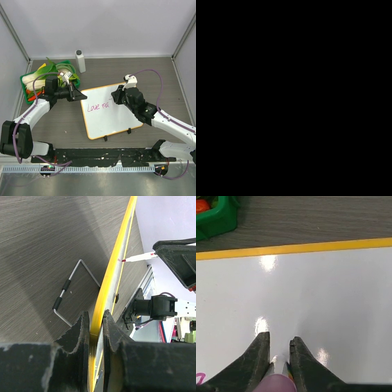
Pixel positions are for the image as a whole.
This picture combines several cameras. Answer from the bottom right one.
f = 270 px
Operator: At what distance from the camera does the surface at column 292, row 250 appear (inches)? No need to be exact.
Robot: 7 in
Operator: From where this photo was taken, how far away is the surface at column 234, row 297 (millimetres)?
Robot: 203 mm
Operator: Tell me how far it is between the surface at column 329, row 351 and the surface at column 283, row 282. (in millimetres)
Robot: 60 mm
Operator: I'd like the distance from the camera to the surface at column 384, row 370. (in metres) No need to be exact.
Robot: 0.19 m
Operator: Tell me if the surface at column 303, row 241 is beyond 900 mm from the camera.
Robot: no
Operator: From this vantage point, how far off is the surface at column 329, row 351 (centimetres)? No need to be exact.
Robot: 20 cm
